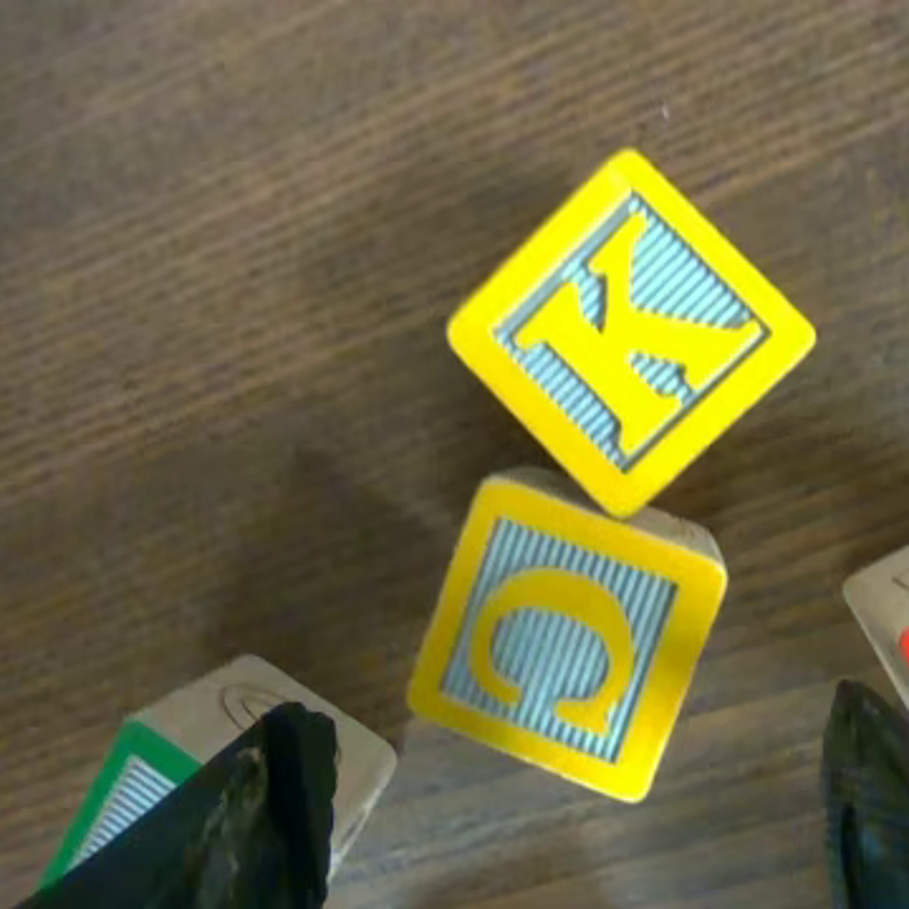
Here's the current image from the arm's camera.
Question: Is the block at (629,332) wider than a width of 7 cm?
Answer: no

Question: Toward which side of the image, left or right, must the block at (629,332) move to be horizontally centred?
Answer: left

